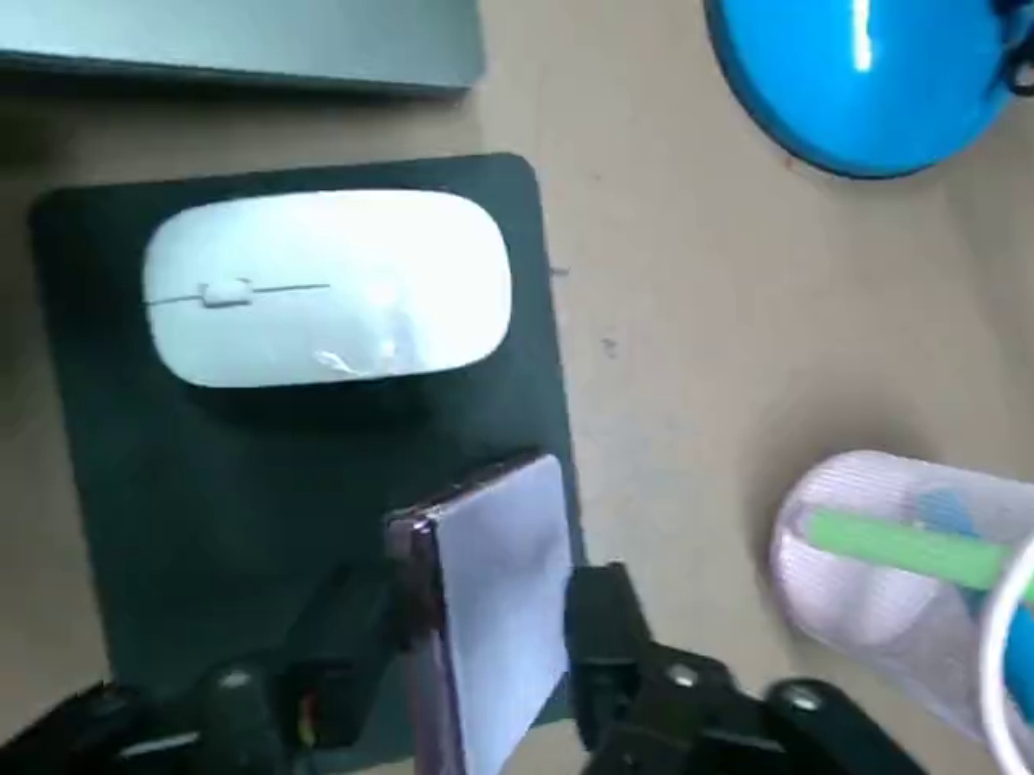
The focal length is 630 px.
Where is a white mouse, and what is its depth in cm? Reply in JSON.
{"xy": [328, 286], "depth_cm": 18.5}
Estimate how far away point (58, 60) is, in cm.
14.0
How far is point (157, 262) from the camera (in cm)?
18.3
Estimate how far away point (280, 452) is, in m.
0.21
